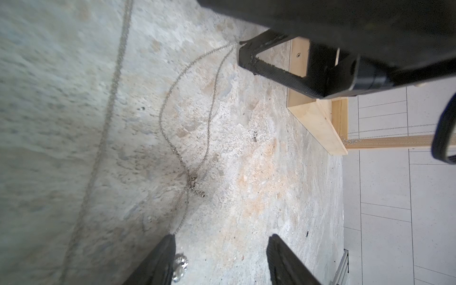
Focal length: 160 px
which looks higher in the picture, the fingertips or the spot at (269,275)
the fingertips
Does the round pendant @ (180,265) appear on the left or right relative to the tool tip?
left
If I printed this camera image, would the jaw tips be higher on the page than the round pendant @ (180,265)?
yes
